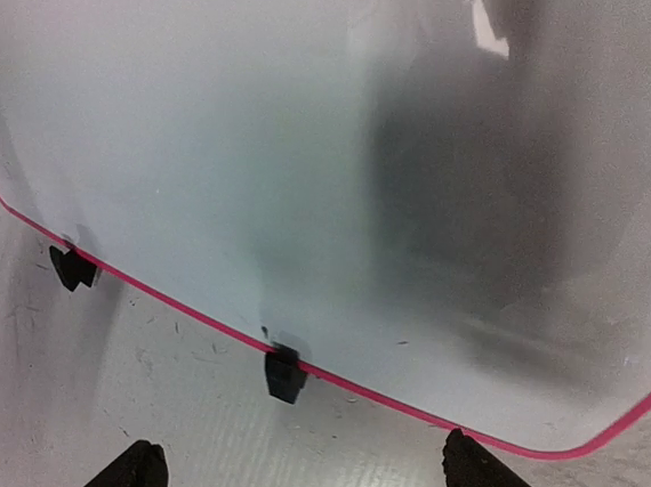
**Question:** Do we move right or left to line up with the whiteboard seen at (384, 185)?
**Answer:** From what I can see, right.

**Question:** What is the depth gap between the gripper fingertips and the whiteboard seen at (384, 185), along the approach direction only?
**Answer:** Approximately 1.3 in.

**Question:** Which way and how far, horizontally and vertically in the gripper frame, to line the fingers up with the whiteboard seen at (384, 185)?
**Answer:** Go 0.7 in to the right and 2.5 in up.

